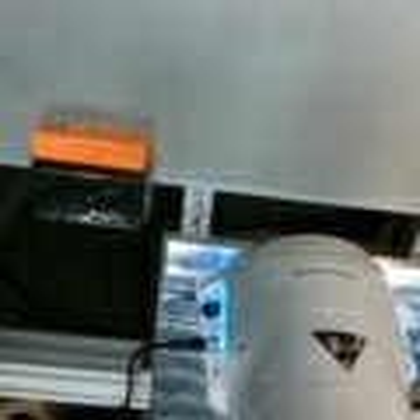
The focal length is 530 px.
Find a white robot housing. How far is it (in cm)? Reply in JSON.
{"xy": [309, 341], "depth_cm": 34.6}
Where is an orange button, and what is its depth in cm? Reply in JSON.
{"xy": [89, 145], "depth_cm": 27.1}
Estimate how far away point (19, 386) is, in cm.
56.9
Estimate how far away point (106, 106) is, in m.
0.275
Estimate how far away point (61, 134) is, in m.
0.269
